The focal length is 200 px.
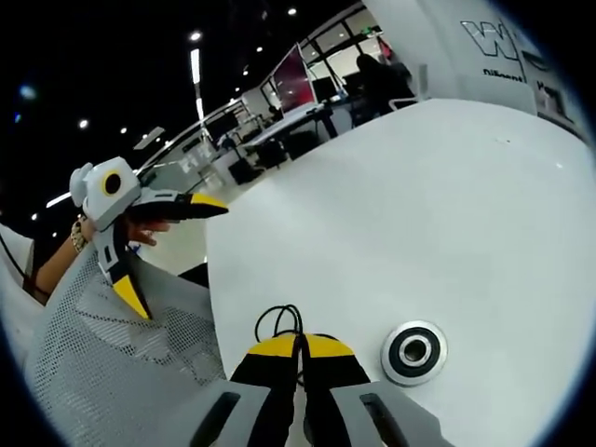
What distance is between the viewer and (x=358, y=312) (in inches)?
5.55

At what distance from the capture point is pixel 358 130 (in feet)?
1.769

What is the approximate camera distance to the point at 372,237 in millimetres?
194

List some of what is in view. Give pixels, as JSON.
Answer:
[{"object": "thin black rubber rings", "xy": [277, 321]}]

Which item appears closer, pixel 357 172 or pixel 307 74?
pixel 357 172

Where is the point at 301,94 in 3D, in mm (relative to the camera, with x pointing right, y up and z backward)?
(2, 483, -546)

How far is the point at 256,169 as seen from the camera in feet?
11.847

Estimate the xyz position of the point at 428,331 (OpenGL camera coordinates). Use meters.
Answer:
(0.075, -0.056, -0.088)

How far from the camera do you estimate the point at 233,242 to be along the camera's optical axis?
31.9 centimetres

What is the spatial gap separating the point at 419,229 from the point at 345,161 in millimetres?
255

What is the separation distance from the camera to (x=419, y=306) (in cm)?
12.0

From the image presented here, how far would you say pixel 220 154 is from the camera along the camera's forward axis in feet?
11.352

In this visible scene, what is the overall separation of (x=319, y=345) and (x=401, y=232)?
0.468ft

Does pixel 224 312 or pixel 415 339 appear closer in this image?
pixel 415 339

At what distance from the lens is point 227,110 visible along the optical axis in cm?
428.0

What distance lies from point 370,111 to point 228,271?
208.6 cm

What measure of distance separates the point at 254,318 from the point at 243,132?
14.654 feet

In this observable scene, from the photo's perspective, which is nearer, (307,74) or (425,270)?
(425,270)
